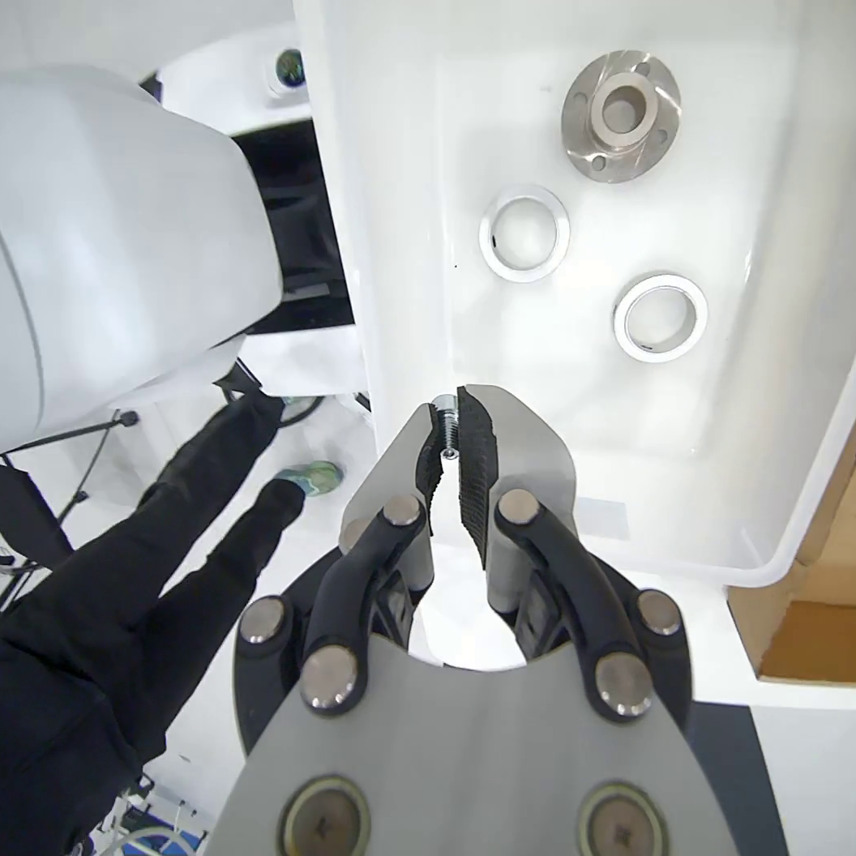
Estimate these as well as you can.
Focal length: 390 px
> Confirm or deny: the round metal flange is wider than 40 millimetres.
Yes.
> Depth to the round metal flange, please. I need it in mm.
Approximately 176 millimetres.
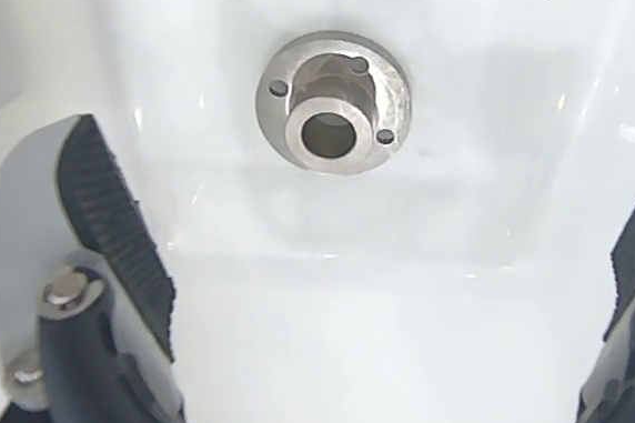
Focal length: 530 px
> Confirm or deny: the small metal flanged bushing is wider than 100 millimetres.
No.
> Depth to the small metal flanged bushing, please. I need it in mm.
Approximately 170 millimetres.
